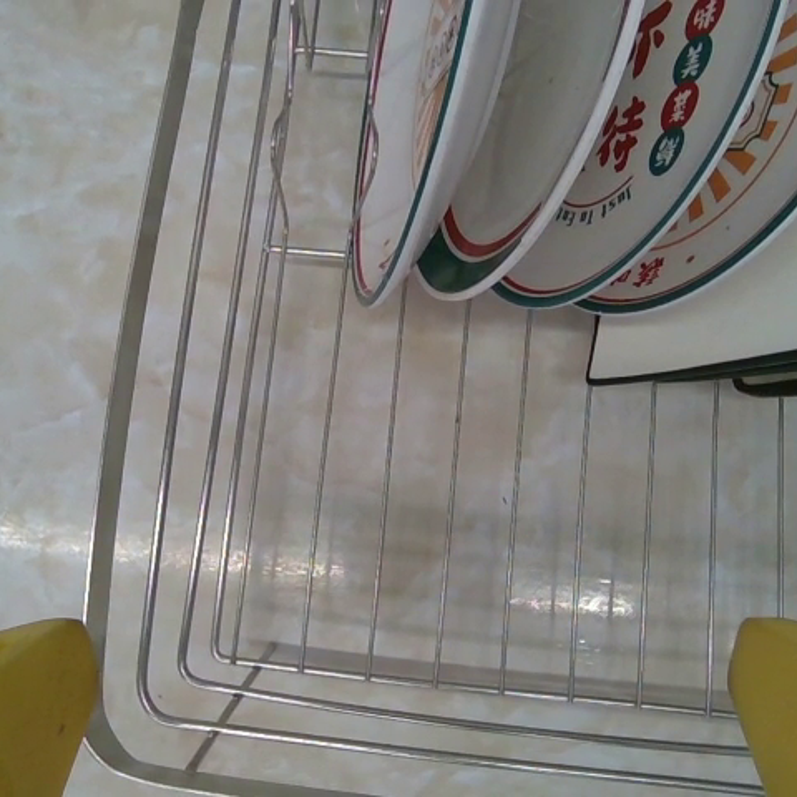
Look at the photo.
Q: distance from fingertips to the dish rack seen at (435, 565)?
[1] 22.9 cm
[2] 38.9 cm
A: 1
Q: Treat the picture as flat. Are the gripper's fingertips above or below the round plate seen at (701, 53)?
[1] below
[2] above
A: 1
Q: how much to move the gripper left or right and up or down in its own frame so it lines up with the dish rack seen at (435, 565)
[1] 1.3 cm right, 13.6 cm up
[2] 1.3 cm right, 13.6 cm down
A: 2
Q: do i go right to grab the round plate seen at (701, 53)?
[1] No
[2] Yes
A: 2
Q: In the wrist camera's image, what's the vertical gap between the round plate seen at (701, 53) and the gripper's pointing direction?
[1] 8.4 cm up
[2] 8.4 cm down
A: 1
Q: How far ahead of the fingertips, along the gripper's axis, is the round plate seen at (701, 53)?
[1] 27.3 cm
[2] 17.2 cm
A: 2
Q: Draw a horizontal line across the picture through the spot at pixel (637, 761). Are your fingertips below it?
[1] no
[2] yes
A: 1
